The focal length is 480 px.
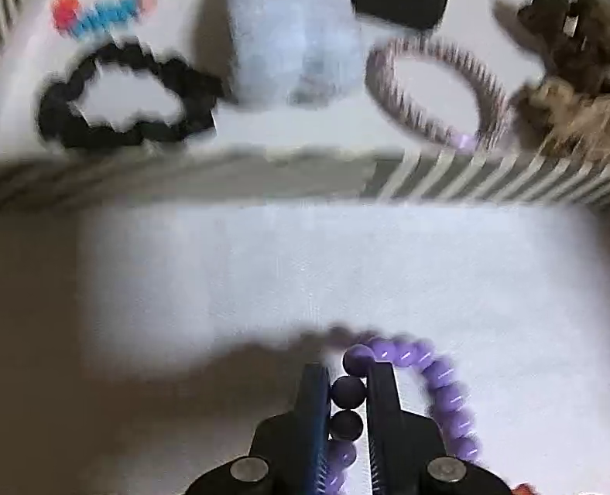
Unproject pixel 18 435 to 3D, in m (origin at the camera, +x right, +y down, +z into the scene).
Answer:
(-0.096, 0.060, 0.127)

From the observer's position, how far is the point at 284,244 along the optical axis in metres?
0.160

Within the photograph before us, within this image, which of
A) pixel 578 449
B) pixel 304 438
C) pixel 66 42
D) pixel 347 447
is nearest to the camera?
pixel 304 438

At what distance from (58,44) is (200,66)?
70mm

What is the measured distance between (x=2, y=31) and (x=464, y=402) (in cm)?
23.0

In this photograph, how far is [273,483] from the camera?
0.244 feet

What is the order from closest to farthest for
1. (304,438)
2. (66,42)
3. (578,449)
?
(304,438) → (578,449) → (66,42)

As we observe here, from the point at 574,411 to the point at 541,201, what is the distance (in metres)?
0.084

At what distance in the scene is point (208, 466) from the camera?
0.132 metres

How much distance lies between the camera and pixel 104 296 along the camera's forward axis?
146 mm

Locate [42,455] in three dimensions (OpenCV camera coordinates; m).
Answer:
(-0.086, 0.066, 0.126)

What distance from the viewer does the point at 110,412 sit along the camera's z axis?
0.441 ft

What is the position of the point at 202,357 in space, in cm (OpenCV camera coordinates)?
(-3.2, 3.4, 14.4)

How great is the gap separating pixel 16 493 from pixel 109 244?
9.2 centimetres

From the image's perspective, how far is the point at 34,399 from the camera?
0.432 feet

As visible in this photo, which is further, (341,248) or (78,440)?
(341,248)

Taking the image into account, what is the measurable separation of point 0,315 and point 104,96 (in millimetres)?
92

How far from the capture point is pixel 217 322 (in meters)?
0.148

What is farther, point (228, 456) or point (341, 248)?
point (341, 248)

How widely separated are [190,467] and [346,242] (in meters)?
0.090

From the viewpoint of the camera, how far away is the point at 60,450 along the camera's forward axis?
0.419 ft

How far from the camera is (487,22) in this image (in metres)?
0.213

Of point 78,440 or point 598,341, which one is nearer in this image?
point 78,440
